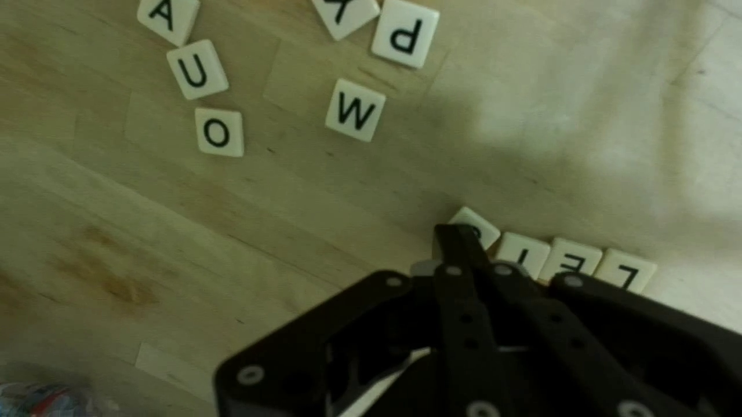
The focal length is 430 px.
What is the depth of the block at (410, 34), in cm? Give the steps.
Actual span ≈ 1.9 cm
Opposite edges: (378, 24), (432, 41)
Apparent span = sqrt((432 - 378)^2 + (41 - 24)^2) = 57 px
Distance = focal length * actual span / apparent span = 430 * 1.9 / 57 = 14.3 cm
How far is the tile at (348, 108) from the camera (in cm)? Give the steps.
Actual span ≈ 1.9 cm
Opposite edges: (331, 102), (379, 120)
Apparent span = sqrt((379 - 331)^2 + (120 - 102)^2) = 51 px
Distance = focal length * actual span / apparent span = 430 * 1.9 / 51 = 16.0 cm
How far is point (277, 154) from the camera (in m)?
0.174
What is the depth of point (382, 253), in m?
0.186
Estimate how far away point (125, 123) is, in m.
0.181
